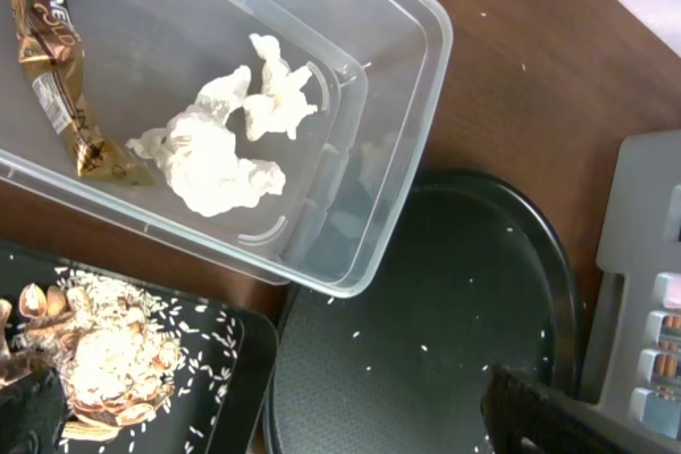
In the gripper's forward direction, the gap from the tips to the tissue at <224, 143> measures 0.19 meters.
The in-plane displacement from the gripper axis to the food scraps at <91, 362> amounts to 0.11 meters to the left and 0.12 meters down.
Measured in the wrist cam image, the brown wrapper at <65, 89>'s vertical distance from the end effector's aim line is 0.04 meters up.
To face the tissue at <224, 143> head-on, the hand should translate 0.03 meters to the left and 0.01 meters up.
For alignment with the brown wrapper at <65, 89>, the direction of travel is left.
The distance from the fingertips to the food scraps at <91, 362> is 0.21 meters.
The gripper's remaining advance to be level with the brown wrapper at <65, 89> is 0.18 meters.
